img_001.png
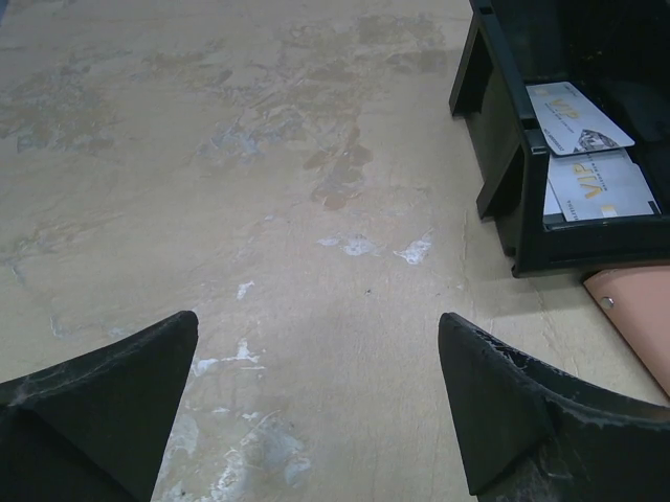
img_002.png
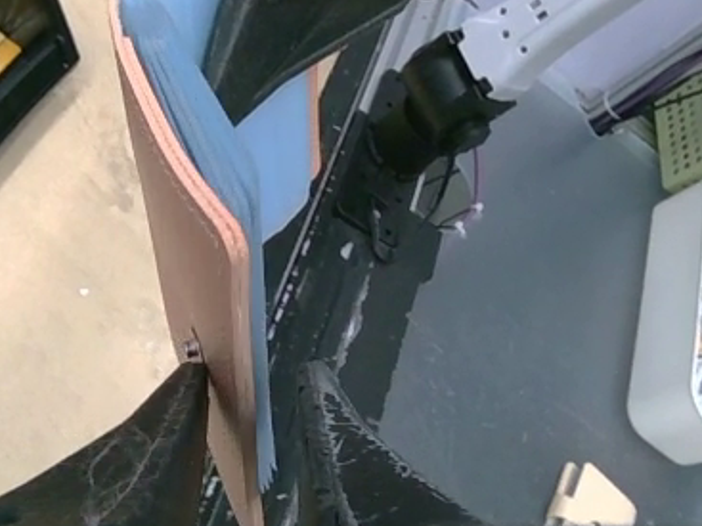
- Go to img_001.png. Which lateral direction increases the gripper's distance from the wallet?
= left
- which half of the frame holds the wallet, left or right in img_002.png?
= left
